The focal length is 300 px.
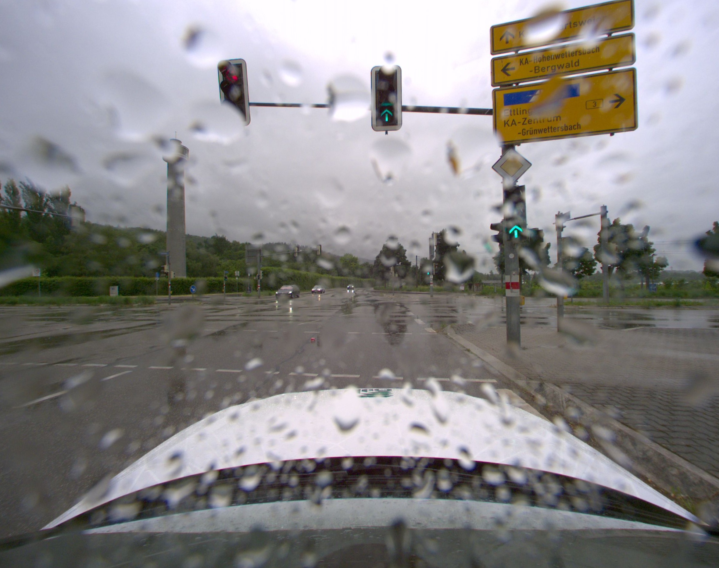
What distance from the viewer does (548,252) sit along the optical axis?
3593cm

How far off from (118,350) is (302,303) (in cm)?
1528

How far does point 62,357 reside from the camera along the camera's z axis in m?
6.55

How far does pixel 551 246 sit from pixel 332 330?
36004 mm

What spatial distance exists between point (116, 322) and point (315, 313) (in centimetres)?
827

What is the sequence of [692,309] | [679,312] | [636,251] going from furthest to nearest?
[636,251] → [692,309] → [679,312]

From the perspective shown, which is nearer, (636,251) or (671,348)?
(671,348)

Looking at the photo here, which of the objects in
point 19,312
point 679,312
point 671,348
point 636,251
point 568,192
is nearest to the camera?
point 568,192

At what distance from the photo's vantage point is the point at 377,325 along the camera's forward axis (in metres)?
10.3

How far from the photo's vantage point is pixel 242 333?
9086 mm

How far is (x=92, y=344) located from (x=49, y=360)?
5.16ft

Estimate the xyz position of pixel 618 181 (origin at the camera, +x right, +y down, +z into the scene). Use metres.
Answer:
(5.24, -2.05, 5.85)

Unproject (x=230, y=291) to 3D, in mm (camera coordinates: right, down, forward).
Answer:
(-22560, 1218, 52100)

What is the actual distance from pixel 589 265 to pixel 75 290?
250 feet

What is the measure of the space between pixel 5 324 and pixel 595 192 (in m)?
21.3

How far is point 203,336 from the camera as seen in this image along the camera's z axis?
341 inches

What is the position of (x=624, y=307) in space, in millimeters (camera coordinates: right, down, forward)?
(13833, 1210, 15235)

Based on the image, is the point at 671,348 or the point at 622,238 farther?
the point at 622,238

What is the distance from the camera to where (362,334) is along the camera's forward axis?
8.53 metres

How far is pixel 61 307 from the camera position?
83.5 ft

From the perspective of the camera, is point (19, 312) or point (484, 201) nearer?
point (484, 201)

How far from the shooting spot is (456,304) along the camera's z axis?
19479mm

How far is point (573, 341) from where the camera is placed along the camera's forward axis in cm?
718
